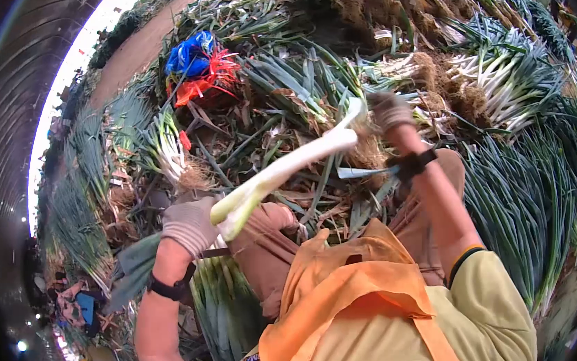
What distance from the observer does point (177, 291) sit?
0.26 m

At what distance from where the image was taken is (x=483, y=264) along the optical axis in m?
0.17

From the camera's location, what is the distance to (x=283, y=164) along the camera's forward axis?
0.33 m

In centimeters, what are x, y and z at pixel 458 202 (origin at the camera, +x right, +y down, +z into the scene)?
(27.7, 3.7, 26.6)

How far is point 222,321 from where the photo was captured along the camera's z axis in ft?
1.99

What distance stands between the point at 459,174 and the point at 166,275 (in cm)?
61.4

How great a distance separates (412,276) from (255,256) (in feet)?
1.17

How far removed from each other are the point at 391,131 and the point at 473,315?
309mm

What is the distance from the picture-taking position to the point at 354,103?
1.313ft

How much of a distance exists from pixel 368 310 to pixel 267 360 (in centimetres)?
13.3

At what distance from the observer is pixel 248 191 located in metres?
0.32

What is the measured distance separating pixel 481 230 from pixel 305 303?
0.60 metres

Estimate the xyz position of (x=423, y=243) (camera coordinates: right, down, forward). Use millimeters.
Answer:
(290, 138, 378)

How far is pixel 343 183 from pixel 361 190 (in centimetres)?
8.3

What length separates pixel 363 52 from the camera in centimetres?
99.1

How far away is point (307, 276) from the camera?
41.9cm

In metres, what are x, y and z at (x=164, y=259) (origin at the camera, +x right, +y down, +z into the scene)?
(-0.186, 0.118, 0.263)

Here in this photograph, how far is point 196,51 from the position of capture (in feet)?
3.24
